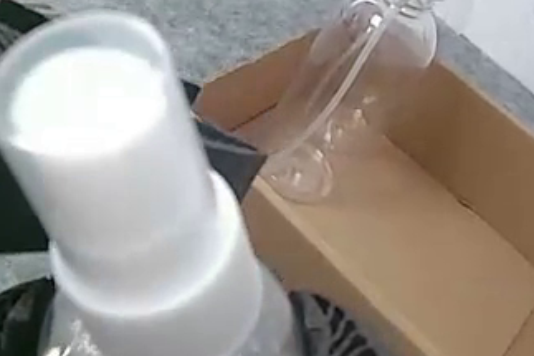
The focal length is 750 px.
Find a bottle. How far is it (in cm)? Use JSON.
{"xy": [372, 50], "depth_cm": 29.4}
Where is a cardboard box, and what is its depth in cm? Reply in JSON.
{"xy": [462, 239], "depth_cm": 33.8}
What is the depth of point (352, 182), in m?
0.338
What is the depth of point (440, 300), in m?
0.308
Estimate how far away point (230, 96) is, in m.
0.321
